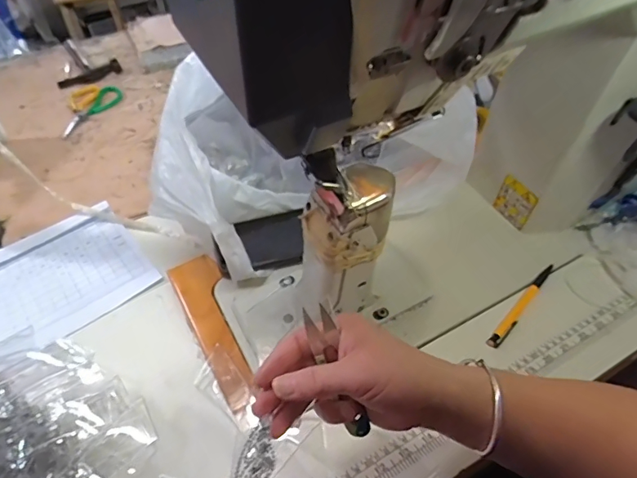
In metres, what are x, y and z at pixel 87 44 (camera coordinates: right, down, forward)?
(-0.581, -0.489, 1.143)

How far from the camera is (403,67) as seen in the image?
262 millimetres

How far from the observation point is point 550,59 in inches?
18.53

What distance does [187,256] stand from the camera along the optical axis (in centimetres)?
59.6

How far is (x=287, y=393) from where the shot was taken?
0.306 meters

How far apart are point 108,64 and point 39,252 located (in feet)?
1.868

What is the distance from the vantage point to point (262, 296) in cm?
51.0

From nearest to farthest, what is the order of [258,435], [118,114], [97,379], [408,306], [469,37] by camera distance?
[469,37] → [258,435] → [97,379] → [408,306] → [118,114]

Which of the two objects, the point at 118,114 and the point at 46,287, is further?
the point at 118,114

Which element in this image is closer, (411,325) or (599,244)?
(411,325)

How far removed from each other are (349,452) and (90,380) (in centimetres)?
27.0

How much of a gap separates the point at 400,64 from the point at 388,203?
0.148 m

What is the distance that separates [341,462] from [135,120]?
28.51 inches

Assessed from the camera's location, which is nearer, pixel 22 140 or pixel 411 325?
pixel 411 325

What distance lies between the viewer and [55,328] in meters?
0.517

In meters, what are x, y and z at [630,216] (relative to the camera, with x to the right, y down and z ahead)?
(0.372, -0.027, 0.557)

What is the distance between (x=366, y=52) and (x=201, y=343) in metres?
0.360

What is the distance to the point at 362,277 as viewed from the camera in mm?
464

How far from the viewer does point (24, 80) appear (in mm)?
1028

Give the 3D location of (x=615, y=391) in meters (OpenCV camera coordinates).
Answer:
(0.218, 0.112, 0.345)

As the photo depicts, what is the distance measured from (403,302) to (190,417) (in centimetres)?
25.8

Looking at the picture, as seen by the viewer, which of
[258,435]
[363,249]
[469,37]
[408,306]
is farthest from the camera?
[408,306]

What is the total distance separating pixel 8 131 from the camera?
34.22 inches
